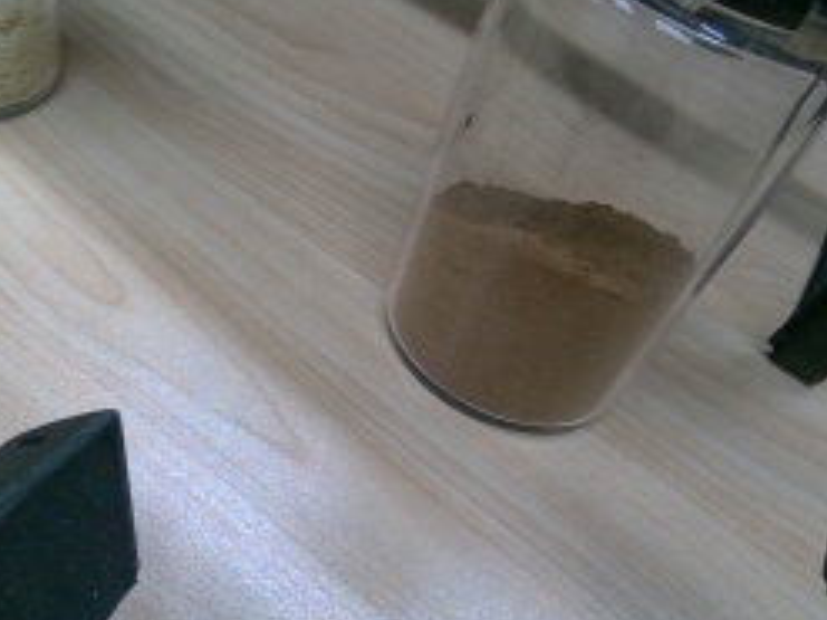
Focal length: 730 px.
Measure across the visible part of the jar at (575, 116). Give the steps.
True span ≈ 5.6 cm
Endpoints: (472, 41), (740, 236)
Span in the image = √((740 − 472)² + (236 − 41)²) = 331 px
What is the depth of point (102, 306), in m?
0.143
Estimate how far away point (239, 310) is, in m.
0.153
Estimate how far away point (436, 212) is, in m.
0.137
